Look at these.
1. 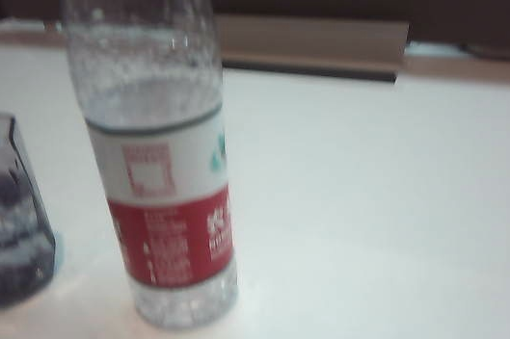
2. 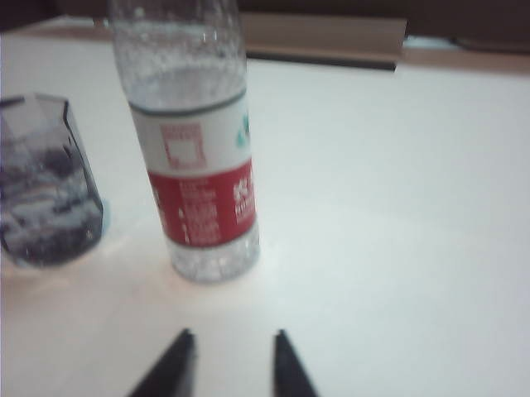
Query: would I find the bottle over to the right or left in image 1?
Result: Left.
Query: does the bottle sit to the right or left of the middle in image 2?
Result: Left.
